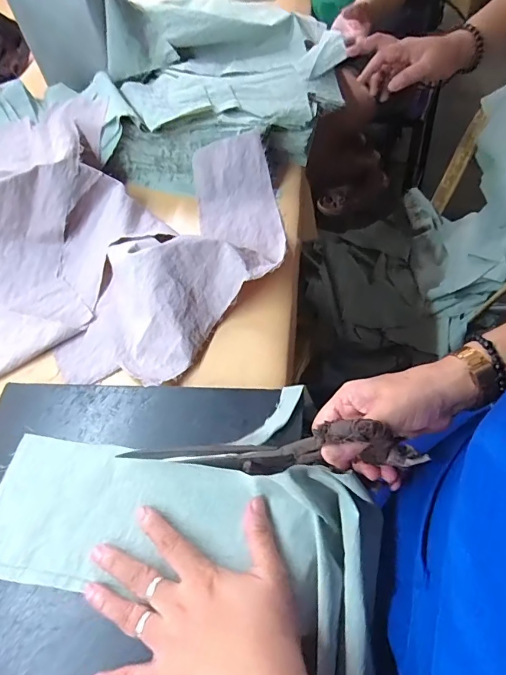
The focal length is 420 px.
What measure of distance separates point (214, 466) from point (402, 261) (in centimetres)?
74.3

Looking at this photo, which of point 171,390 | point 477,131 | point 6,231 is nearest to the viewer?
point 171,390

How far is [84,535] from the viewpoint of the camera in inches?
13.82

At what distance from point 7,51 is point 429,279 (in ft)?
3.196

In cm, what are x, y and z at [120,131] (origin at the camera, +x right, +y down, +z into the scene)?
(-17.8, -28.5, 58.3)

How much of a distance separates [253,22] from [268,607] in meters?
0.778

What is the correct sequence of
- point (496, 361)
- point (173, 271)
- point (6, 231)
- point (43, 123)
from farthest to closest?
point (43, 123) → point (6, 231) → point (173, 271) → point (496, 361)

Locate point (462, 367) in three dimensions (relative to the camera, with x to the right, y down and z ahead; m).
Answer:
(0.164, 0.022, 0.317)

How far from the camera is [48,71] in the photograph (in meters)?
0.699

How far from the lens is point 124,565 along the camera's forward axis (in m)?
0.324

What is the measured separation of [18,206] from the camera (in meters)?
0.539

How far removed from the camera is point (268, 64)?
649 mm

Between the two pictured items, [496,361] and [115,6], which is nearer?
[496,361]

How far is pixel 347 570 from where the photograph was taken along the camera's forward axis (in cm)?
30.7

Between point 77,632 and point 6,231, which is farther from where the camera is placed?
point 6,231

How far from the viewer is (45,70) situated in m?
0.699

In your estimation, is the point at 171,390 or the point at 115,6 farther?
the point at 115,6

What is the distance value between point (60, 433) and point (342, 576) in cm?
26.9

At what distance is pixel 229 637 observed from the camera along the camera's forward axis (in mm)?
267

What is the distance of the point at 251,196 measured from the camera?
1.889 feet

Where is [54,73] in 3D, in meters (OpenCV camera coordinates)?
(-0.318, -0.432, 0.697)

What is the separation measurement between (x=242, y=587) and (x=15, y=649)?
16.9cm

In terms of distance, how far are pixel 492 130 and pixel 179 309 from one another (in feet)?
2.306
